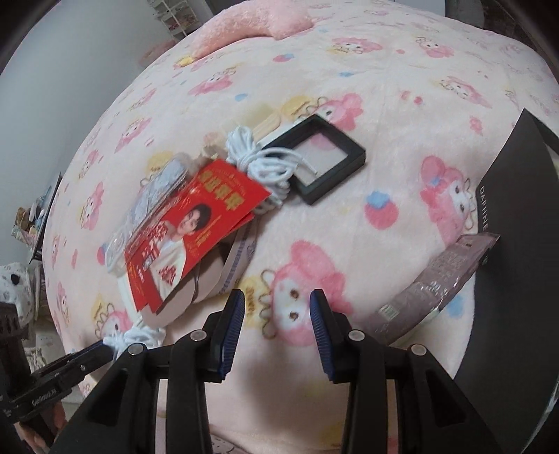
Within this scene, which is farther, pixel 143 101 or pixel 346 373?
pixel 143 101

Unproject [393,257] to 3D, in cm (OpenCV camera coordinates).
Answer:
(8.7, 1.4, 14.3)

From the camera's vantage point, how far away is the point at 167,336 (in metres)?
0.157

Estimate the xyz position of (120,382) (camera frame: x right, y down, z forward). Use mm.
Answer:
(-55, 51, 48)

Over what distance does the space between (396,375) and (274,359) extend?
10.0cm

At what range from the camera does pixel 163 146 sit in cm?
23.9

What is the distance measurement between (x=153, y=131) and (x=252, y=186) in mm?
236

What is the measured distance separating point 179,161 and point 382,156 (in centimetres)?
20.1

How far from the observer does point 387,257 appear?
0.144 m

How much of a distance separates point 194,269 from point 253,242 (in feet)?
0.170

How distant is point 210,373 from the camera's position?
64 millimetres

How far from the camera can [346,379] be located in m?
0.064

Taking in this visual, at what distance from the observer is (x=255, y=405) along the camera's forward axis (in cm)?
12.8

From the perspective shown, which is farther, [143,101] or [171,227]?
[143,101]

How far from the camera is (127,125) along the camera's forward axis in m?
0.319

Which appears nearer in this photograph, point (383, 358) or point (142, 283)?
point (383, 358)

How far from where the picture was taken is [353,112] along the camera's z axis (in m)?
0.182

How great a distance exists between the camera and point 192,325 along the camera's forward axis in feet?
0.536

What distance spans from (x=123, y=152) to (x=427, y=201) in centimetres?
42.3

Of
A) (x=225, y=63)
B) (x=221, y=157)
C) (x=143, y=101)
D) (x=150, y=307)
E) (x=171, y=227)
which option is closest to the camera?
(x=150, y=307)

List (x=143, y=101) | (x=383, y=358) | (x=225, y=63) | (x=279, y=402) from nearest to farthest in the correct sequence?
(x=383, y=358) < (x=279, y=402) < (x=225, y=63) < (x=143, y=101)

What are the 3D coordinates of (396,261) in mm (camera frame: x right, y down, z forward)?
(88, 17, 142)

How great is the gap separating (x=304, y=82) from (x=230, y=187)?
185mm
